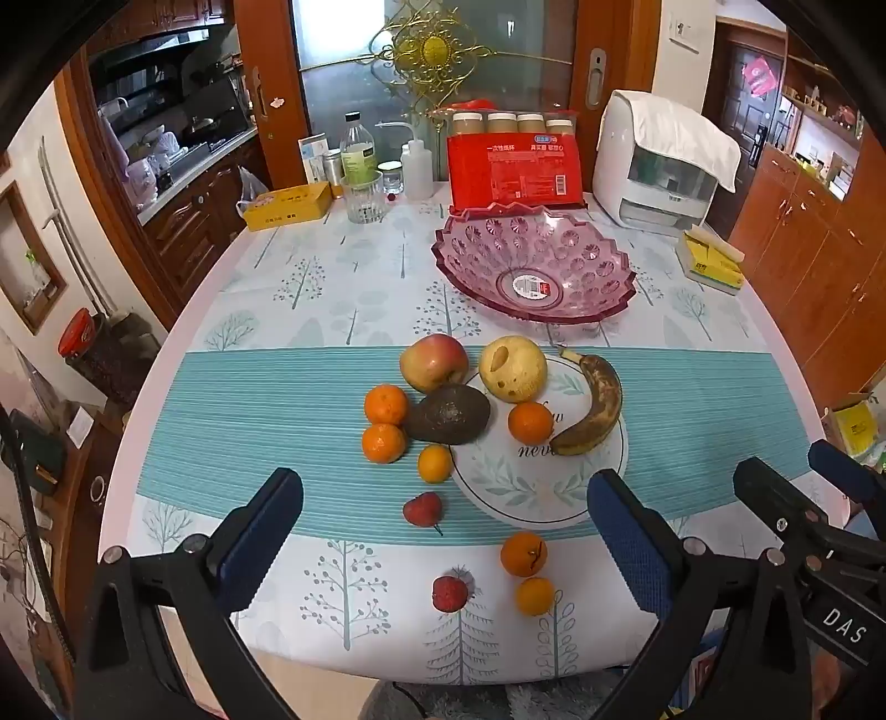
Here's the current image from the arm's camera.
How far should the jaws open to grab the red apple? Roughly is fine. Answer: 7 cm
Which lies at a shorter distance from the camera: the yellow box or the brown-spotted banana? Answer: the brown-spotted banana
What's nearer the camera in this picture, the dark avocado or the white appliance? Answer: the dark avocado
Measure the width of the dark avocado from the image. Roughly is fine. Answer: 8 cm
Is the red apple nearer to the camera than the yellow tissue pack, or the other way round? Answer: the red apple
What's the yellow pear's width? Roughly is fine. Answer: 7 cm
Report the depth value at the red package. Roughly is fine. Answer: 53 cm
